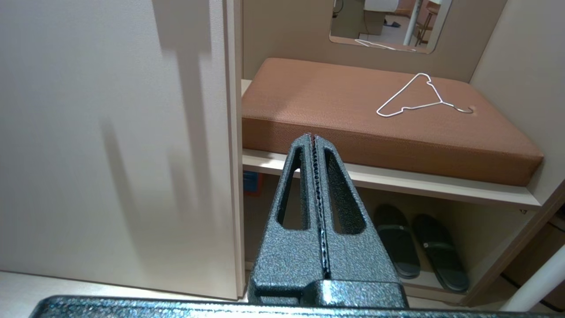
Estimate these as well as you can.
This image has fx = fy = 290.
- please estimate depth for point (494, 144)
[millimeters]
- 606 millimeters.
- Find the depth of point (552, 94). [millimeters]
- 601 millimeters.
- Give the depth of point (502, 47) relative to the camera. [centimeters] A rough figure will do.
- 79 centimeters.
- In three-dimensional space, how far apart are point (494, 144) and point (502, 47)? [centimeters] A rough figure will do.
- 37 centimeters.
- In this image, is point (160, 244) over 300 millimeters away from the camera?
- Yes.
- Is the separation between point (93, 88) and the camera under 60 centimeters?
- Yes.
